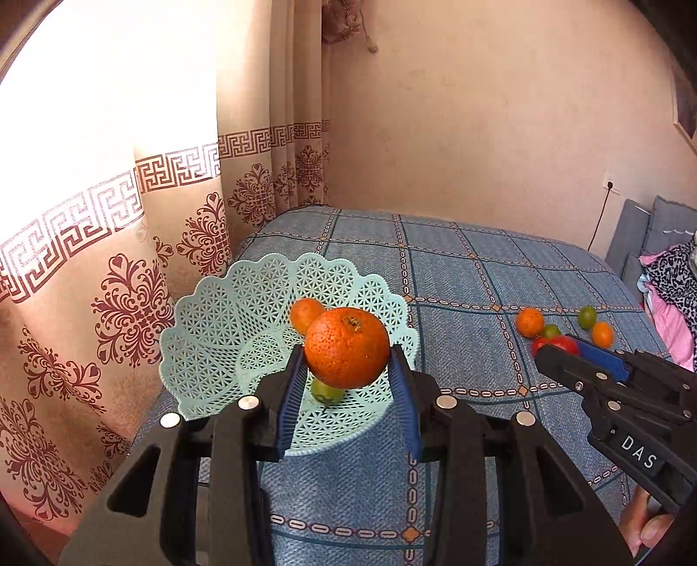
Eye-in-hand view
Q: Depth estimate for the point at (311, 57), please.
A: about 53.3 centimeters
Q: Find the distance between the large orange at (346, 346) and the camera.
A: about 10.4 centimeters
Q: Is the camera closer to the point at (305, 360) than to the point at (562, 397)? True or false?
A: true
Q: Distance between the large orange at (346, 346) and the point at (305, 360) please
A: about 2.0 centimeters
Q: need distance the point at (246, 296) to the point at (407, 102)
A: about 101.8 centimeters
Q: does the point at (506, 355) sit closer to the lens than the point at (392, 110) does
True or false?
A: true
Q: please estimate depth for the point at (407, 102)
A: about 87.7 centimeters
